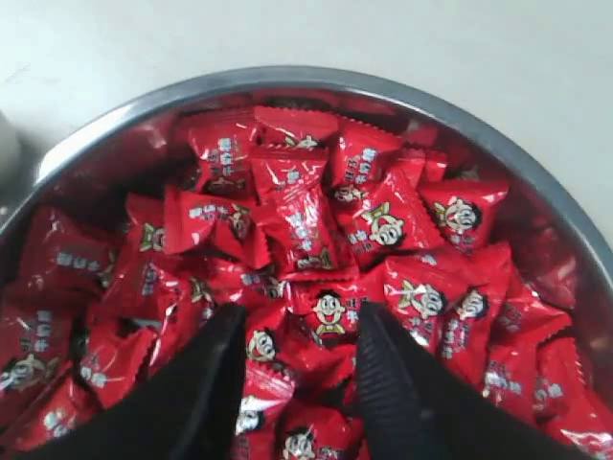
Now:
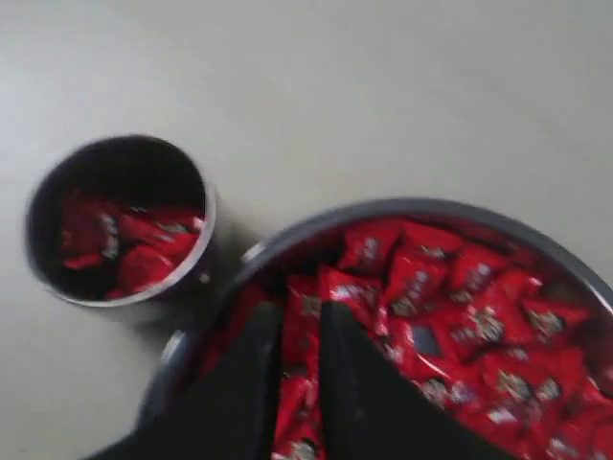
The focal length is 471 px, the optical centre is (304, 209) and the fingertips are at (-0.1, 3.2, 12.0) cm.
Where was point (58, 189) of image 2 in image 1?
out of view
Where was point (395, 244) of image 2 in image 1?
[253, 143]
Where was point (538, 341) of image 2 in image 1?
[449, 241]
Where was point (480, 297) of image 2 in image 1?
[371, 192]
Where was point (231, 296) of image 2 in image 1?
[16, 224]
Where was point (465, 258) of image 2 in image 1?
[347, 144]
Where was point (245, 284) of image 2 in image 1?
[36, 205]
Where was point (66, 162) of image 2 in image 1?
out of view
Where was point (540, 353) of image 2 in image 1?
[454, 256]
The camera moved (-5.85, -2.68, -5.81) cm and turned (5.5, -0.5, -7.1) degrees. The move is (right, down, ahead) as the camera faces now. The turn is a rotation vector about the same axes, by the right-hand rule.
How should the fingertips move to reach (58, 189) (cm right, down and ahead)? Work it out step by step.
In image 1: out of view, so can't triangulate
Depth by eye ≈ 17.8 cm
Right of the camera = (x - centre x) * depth / focal length = (58 - 304) * 17.8 / 471 = -9.3 cm
Down from the camera = (y - centre y) * depth / focal length = (189 - 209) * 17.8 / 471 = -0.8 cm
From the fingertips = (right, down, depth) - fingertips = (-9.3, -0.8, 17.8) - (-0.1, 3.2, 12.0) = (-9.2, -4.0, 5.8) cm
Between the fingers? no
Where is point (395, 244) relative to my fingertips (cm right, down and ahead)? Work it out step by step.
In image 1: (253, 143)
Lens distortion: small
Corrected for the turn = (253, 143) rotated by (-5.5, 0.5, 7.1) degrees = (263, 183)
Parallax in x = 263 - 395 = -132 px
Pixels from centre = 263 - 304 = -41 px
Depth = (focal length * move right - pixels from centre * move ahead) / parallax = (471 * (-5.85) - (-41) * (-5.81)) / (-132) = (-2755.35 - 238.21) / (-132) = -2993.56 / (-132) = 22.7 cm
Right of the camera = (x - centre x) * depth / focal length = (395 - 304) * 22.7 / 471 = 4.4 cm
Down from the camera = (y - centre y) * depth / focal length = (244 - 209) * 22.7 / 471 = 1.7 cm
From the fingertips = (right, down, depth) - fingertips = (4.4, 1.7, 22.7) - (-0.1, 3.2, 12.0) = (4.5, -1.5, 10.7) cm
Between the fingers? no
